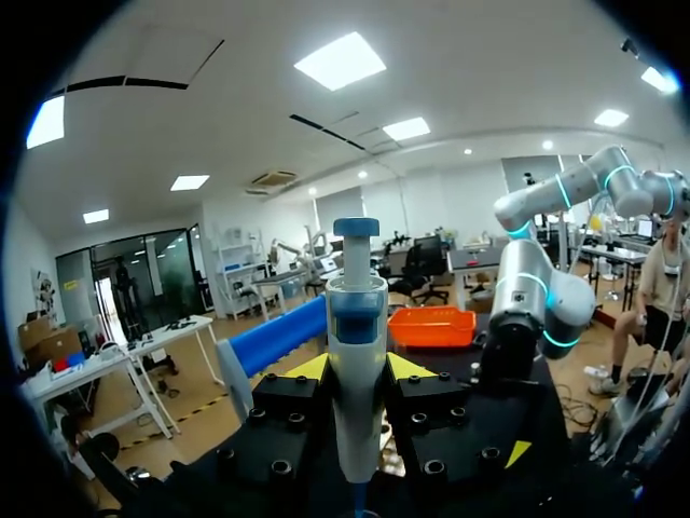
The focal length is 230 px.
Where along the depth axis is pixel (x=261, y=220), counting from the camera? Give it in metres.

5.21 m

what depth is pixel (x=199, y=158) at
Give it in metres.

2.25 m

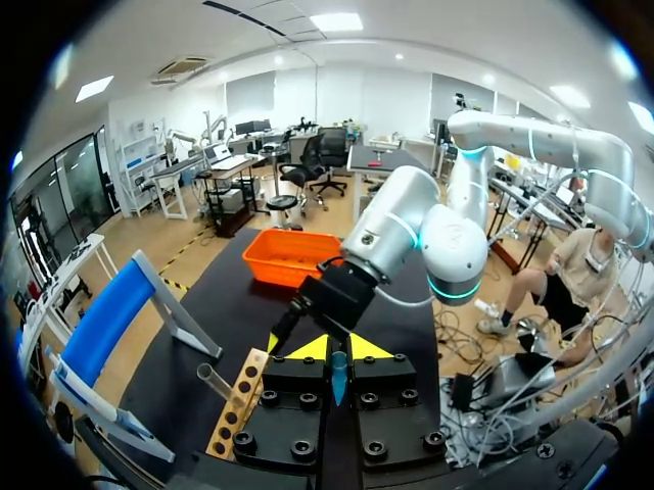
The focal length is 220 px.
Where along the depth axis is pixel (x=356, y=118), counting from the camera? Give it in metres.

4.21 m

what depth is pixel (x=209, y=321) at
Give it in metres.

0.46 m

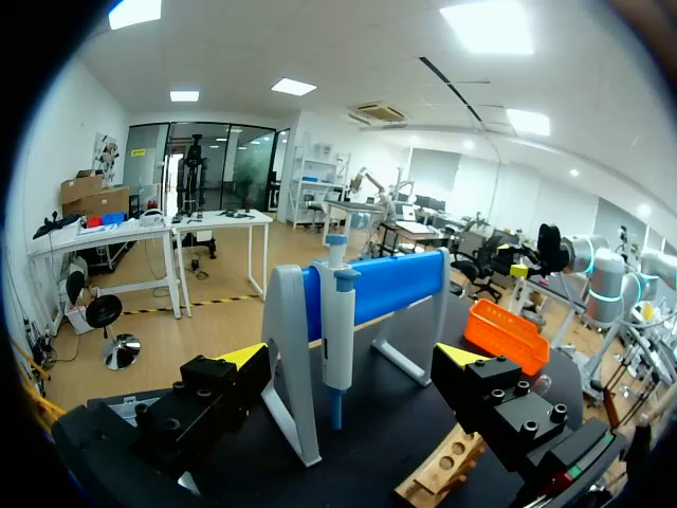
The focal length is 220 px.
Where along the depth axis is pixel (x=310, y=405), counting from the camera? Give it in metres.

0.20 m

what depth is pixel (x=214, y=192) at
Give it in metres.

4.47 m

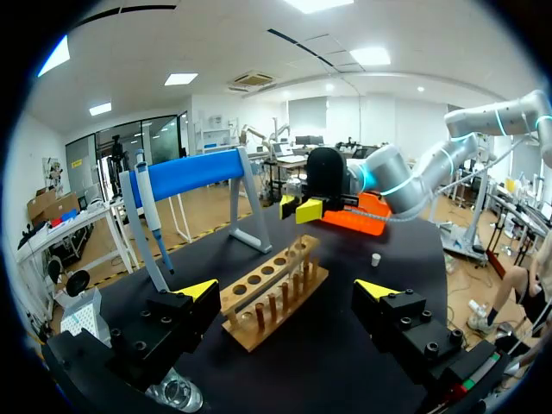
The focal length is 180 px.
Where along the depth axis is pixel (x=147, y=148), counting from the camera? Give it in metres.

4.01 m

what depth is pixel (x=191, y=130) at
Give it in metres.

4.00 m

